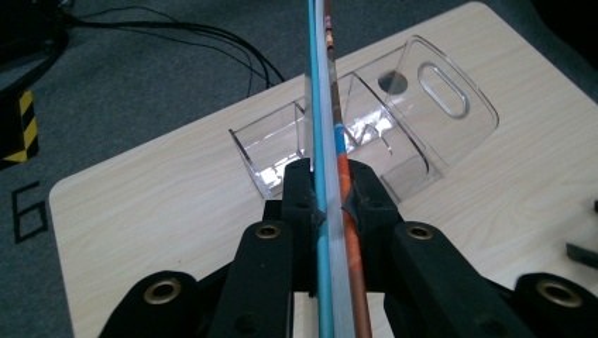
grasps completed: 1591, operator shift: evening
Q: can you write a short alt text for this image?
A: a black gripper holds some long thin items above a pale wooden table with a clear plastic container on it.
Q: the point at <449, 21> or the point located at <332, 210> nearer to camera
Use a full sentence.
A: Comparing the point at <449, 21> and the point located at <332, 210>, the smaller distance from the camera belongs to the point located at <332, 210>.
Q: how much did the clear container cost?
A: can't tell from the photo
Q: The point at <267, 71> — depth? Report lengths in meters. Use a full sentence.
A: The camera sees the point at <267, 71> at a depth of 1.329 meters.
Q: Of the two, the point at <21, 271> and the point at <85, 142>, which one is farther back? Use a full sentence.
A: From the camera's viewpoint, the farther of the point at <21, 271> and the point at <85, 142> is the point at <85, 142>.
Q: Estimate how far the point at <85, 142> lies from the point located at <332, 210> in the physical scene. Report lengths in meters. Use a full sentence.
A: Taking depth into account, the point located at <332, 210> and the point at <85, 142> are 1.419 meters apart.
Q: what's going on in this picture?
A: a black gripper is pinching a few thin, stick-like items, one blue and one partly orange, over a light wood table with a clear plastic organizer, with dark carpet around it.
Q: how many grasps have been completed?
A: 1591 grasps
